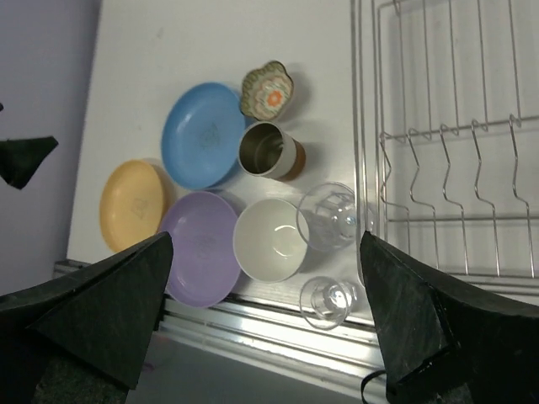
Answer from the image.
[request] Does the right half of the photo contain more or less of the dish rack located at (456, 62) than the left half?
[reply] More
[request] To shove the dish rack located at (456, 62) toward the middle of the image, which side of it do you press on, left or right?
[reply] Right
